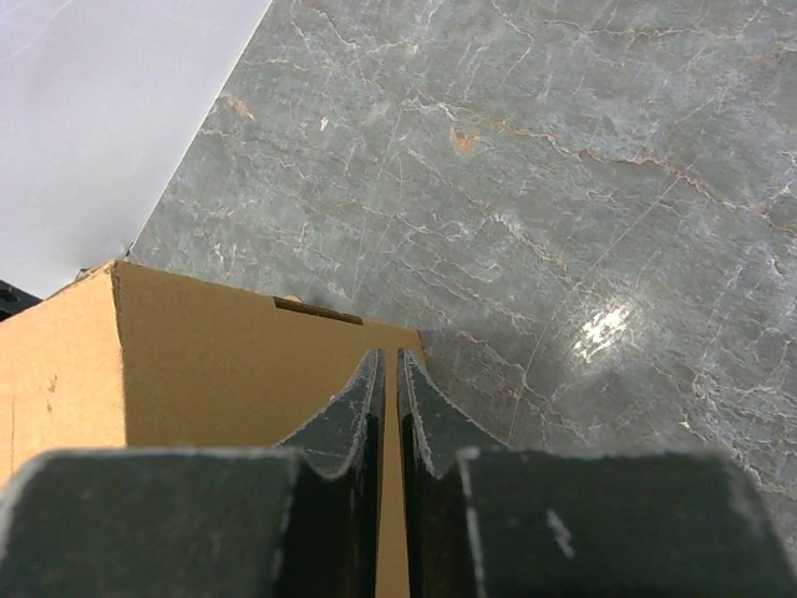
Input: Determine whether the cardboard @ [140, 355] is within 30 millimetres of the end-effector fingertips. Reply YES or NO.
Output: NO
